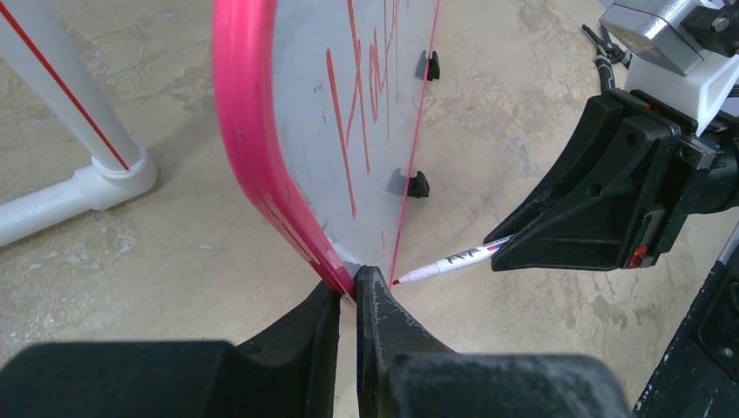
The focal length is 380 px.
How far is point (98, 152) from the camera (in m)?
0.231
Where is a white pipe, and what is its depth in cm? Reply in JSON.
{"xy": [37, 48], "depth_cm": 14.8}
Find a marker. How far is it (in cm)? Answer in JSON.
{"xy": [476, 254], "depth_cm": 25.4}
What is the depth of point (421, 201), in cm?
37.5
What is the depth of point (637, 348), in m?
0.398
